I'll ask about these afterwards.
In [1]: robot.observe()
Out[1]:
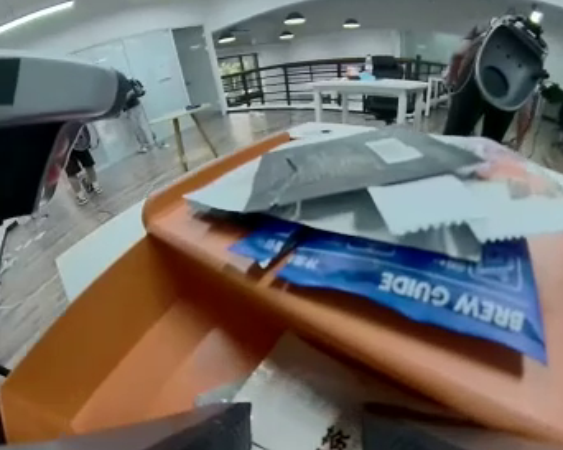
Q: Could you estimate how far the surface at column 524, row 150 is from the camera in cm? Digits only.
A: 246
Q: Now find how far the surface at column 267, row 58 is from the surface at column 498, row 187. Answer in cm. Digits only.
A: 610
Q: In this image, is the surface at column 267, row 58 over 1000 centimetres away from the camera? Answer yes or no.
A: No
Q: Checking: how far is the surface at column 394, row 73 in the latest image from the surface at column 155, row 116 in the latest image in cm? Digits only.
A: 452
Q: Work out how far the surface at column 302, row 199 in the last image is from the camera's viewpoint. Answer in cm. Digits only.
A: 9
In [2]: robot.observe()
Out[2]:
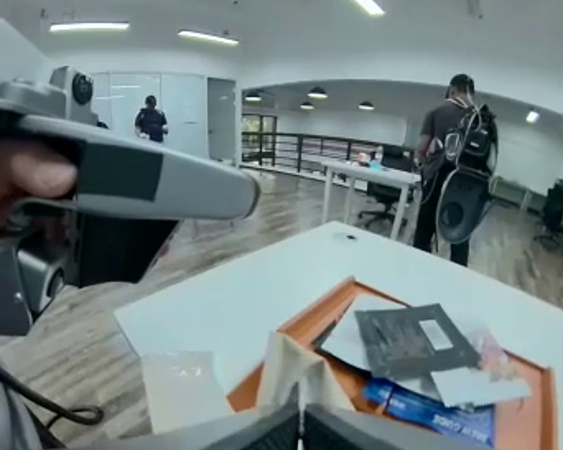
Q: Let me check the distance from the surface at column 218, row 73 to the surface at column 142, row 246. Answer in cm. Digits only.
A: 656
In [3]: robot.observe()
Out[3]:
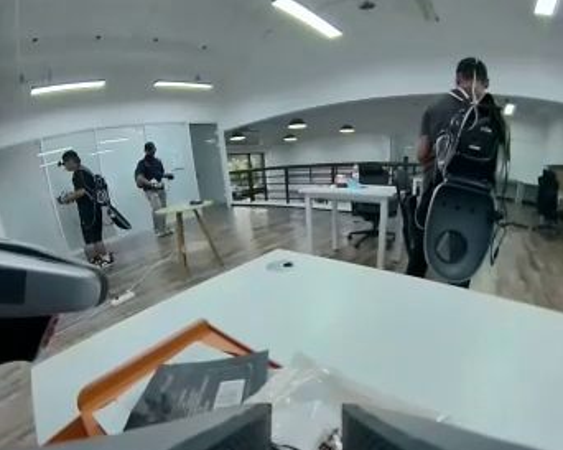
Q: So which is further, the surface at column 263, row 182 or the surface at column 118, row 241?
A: surface at column 263, row 182
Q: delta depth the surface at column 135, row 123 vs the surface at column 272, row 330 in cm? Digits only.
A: 463
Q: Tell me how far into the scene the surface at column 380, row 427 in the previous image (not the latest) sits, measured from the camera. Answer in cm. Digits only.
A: 6
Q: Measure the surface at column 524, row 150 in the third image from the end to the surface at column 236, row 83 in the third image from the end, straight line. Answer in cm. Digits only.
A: 538
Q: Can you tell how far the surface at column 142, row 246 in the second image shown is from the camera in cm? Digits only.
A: 14
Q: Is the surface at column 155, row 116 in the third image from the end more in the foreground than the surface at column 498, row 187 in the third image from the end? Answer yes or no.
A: No
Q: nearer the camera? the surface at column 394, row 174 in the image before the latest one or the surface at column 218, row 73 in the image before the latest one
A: surface at column 394, row 174 in the image before the latest one
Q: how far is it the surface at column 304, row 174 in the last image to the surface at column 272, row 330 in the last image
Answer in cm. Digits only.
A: 543
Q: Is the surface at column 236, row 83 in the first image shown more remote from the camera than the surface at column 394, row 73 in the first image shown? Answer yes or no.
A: Yes
